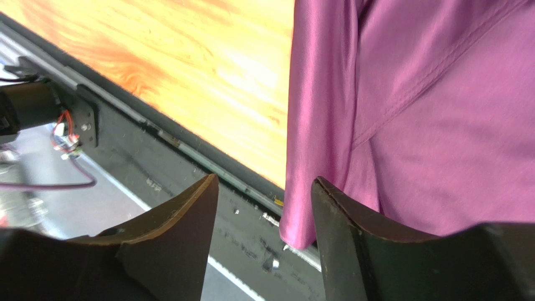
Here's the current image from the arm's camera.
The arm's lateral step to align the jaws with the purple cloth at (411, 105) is 94 millimeters to the right.
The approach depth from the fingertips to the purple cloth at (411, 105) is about 48 millimeters.
